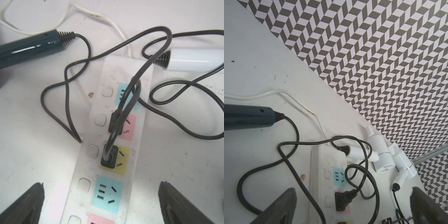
* **point (37, 76)–the power strip at (119, 71) distance (centimetres):** 16
* **the power strip at (119, 71) distance from viewpoint (centimetres):** 20
* **point (121, 187) depth from viewpoint (centimetres):** 16
* **point (3, 27)/point (192, 67) farther from lens:** point (3, 27)
* **distance from camera to point (111, 124) (centimetres):** 17
* **point (97, 141) distance to camera (centimetres):** 18
* **estimated depth of point (37, 76) (centimetres):** 23
* **point (7, 208) depth from viewpoint (centimetres):** 6
